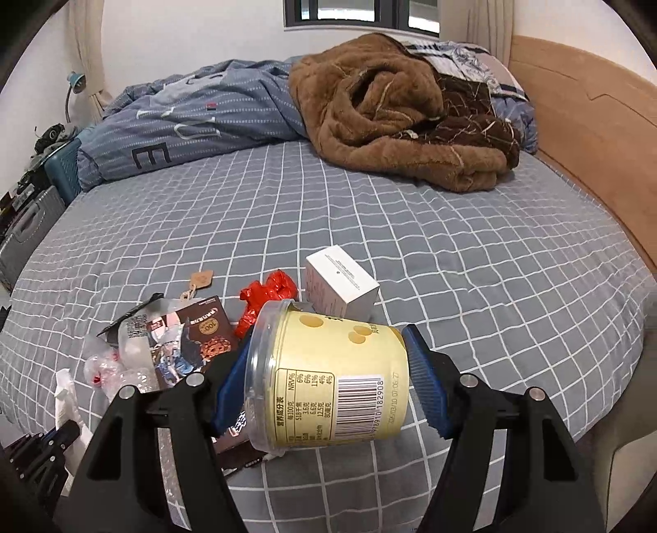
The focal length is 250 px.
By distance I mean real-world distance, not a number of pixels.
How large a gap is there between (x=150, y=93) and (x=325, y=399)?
4.128ft

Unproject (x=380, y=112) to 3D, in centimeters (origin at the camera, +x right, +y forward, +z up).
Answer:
(11.7, 54.7, 39.5)

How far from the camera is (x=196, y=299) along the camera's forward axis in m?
0.29

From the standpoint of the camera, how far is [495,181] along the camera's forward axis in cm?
52.0

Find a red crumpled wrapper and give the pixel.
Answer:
(267, 295)

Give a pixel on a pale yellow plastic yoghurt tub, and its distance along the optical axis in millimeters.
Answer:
(329, 381), 92 millimeters

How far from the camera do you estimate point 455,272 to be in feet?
1.09

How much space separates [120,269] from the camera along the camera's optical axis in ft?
1.10

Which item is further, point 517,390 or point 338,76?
point 338,76

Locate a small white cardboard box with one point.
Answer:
(341, 287)

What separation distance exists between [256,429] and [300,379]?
1.19 inches

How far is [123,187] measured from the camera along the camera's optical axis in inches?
24.22

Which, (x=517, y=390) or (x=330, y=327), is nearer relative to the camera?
(x=330, y=327)

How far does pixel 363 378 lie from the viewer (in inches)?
3.75

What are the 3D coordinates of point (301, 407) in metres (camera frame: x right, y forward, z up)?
(-0.013, 0.087, -0.054)

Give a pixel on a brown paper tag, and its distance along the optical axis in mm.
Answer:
(201,281), 316 mm

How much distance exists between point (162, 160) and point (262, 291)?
0.76 meters

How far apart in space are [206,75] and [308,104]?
1.824ft

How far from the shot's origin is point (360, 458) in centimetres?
17.5

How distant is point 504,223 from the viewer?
1.330ft

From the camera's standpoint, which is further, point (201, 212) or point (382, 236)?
point (201, 212)
